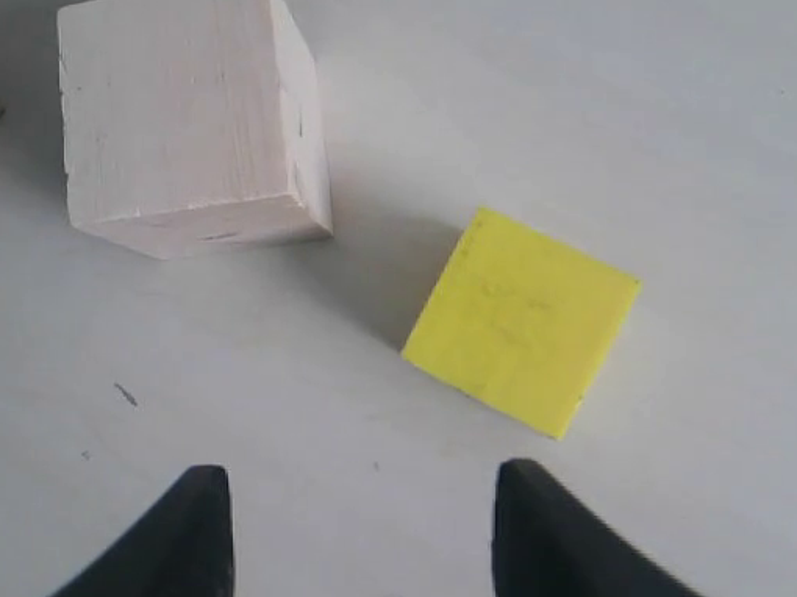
the yellow cube near [518, 327] width across: 59 mm
real distance the yellow cube near [518, 327] to the large pale wood cube near [194, 144]: 126 mm
depth reading for the yellow cube near [518, 327]: 259 mm
